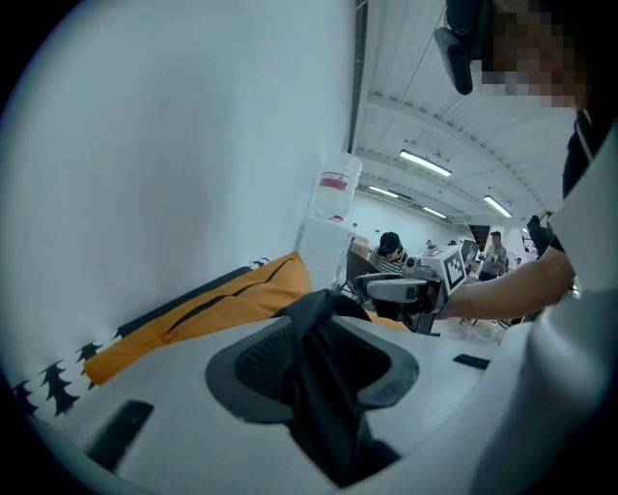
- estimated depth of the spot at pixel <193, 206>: 20.2 cm
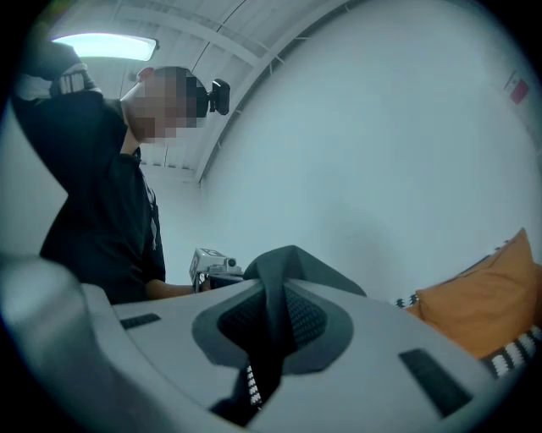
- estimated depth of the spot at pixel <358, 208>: 50.0 cm
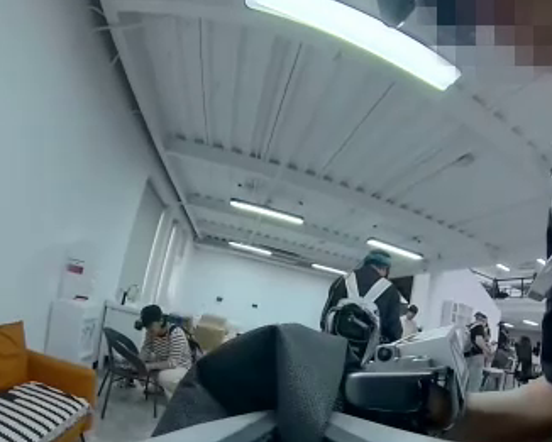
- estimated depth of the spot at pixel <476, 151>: 193.4 cm
